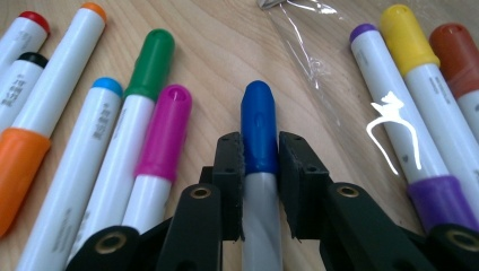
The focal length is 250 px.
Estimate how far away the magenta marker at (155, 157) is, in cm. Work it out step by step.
Actual size ≈ 1.5 cm
Edge pixels: (141, 153), (177, 164)
Apparent size = sqrt((177 - 141)^2 + (164 - 153)^2) = 38 px
Depth = focal length * actual size / apparent size = 250 * 1.5 / 38 = 9.9 cm
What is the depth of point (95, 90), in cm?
11.6
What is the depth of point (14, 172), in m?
0.101
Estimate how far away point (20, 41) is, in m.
0.134
